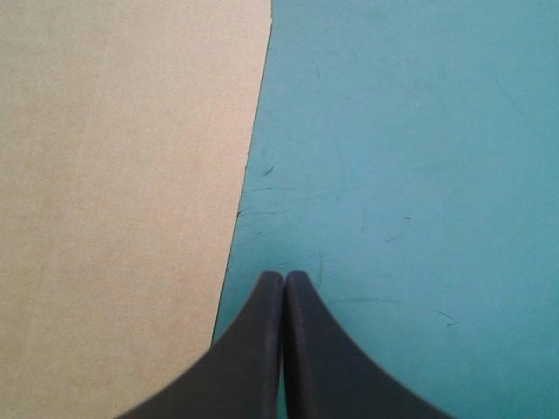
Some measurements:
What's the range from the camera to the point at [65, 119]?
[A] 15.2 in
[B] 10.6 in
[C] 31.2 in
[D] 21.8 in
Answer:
[B] 10.6 in
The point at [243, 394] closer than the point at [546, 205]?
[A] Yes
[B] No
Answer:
[A] Yes
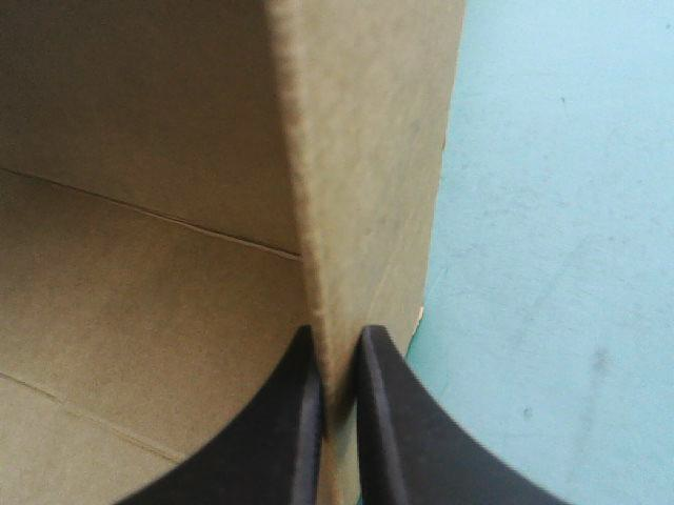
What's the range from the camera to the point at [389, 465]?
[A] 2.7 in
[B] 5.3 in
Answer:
[A] 2.7 in
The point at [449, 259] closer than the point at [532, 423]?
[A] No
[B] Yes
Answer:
[A] No
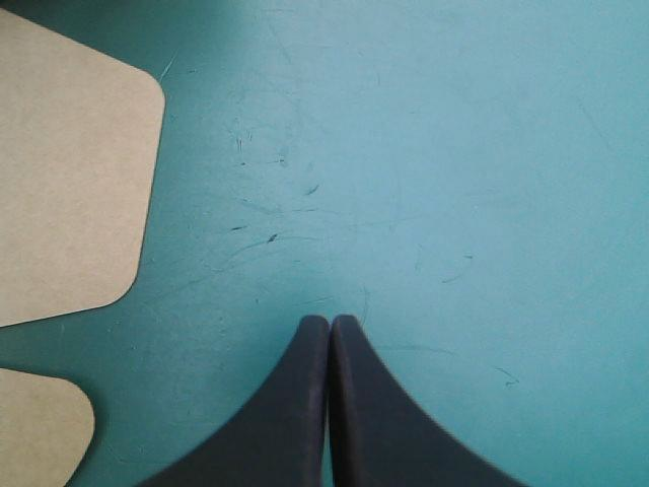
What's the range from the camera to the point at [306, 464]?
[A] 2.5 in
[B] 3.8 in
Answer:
[A] 2.5 in
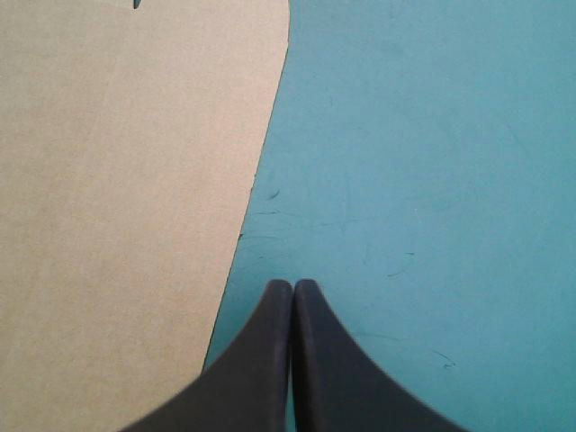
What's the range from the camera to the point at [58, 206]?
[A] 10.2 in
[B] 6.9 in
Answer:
[A] 10.2 in
